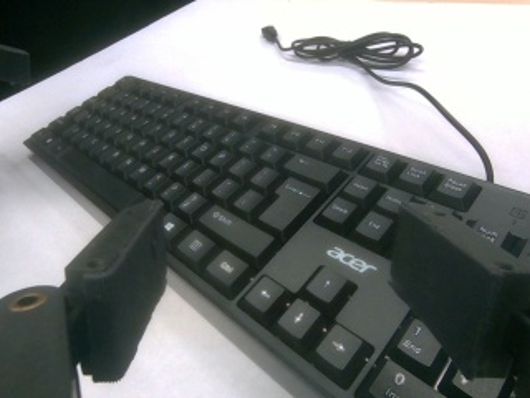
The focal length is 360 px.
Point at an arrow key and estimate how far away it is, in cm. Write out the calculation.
Location: (302, 305)
Edges: (285, 340), (316, 310)
Apparent span = sqrt((316 - 285)^2 + (340 - 310)^2) = 43 px
Actual span ≈ 1.7 cm
Distance = focal length * actual span / apparent span = 360 * 1.7 / 43 = 14.2 cm
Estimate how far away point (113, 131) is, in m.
0.298
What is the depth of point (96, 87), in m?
0.439
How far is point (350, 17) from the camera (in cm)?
41.6
